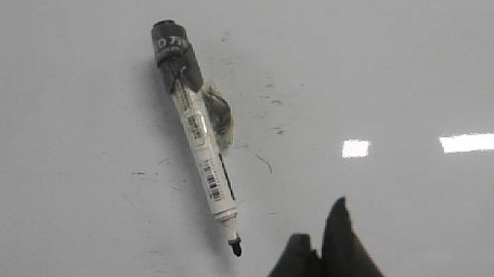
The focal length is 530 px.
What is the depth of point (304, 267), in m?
0.11
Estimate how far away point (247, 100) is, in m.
0.32
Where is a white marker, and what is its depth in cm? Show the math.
Location: (174, 54)
Endpoints: (162, 22), (235, 222)
Size in pixels = sqrt((235 - 162)^2 + (222 - 22)^2) = 213 px
Physical size ≈ 11.8 cm
Distance = focal length * physical size / size in pixels = 530 * 11.8 / 213 = 29.4 cm
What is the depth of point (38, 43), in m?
0.32
